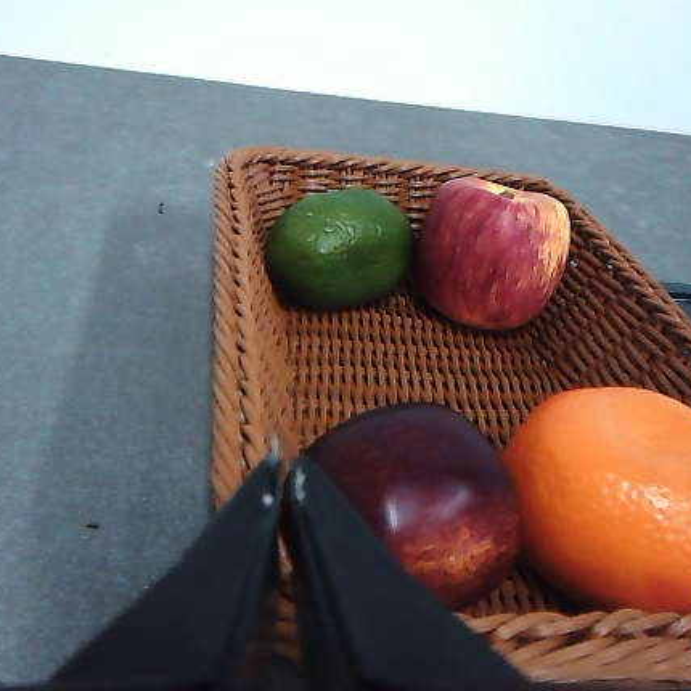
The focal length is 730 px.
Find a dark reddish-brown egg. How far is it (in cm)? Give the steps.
Pixel: (433, 498)
Opposite edges: (368, 412), (505, 575)
Size in the image = sqrt((505 - 368)**2 + (575 - 412)**2) = 213 px
Real size ~ 5.8 cm
Distance = focal length * real size / size in the image = 730 * 5.8 / 213 = 19.9 cm
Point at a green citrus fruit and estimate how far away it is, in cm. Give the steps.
Pixel: (339, 248)
Opposite edges: (268, 261), (413, 236)
Size in the image = sqrt((413 - 268)**2 + (261 - 236)**2) = 147 px
Real size ~ 7.4 cm
Distance = focal length * real size / size in the image = 730 * 7.4 / 147 = 36.7 cm
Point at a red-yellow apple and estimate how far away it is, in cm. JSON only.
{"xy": [494, 251], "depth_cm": 33.3}
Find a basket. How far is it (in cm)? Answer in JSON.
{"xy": [400, 362], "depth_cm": 34.1}
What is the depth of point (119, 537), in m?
0.25
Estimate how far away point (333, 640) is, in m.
0.08
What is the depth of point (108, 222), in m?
0.44
